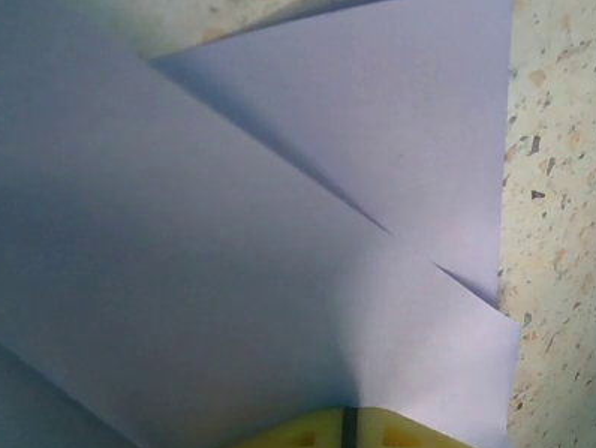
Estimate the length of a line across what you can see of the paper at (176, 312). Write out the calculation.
Actual size ≈ 3.6 cm
Edges: (102, 418), (283, 161)
Size in the image = √((283 - 102)² + (418 - 161)²) = 314 px
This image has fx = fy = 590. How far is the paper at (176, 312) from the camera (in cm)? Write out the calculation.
Distance = focal length · actual size / size in the image = 590 · 3.6 / 314 = 6.8 cm
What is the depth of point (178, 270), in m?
0.065
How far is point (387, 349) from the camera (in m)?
0.091
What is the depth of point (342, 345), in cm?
8.5
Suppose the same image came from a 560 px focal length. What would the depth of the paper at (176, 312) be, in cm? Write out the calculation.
Distance = focal length · actual size / size in the image = 560 · 3.6 / 314 = 6.4 cm
